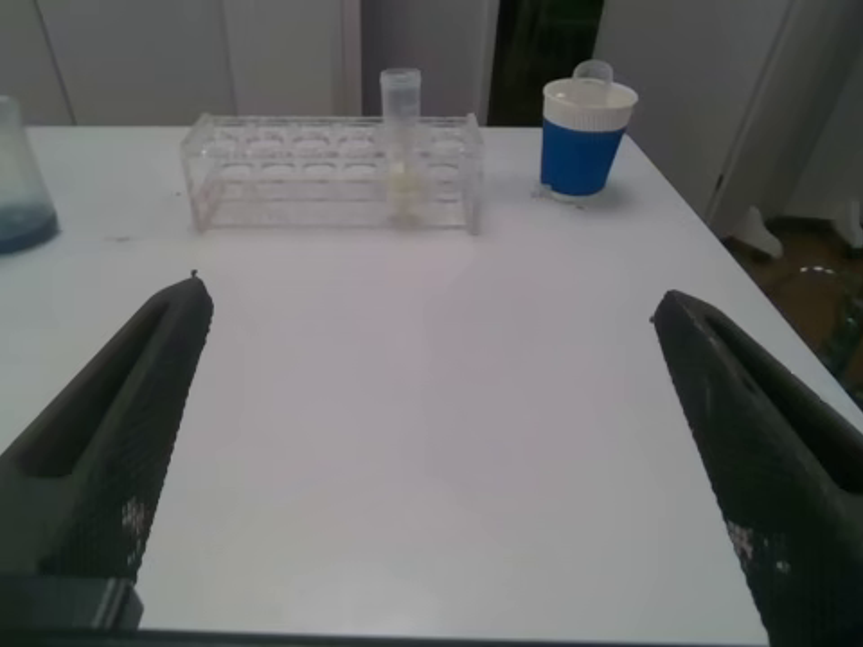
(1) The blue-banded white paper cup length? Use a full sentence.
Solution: A ruler laid along the blue-banded white paper cup would read about 115 mm.
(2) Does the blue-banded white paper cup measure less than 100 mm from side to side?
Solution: Yes
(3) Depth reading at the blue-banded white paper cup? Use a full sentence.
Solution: The distance from the camera to the blue-banded white paper cup comes out to 480 mm.
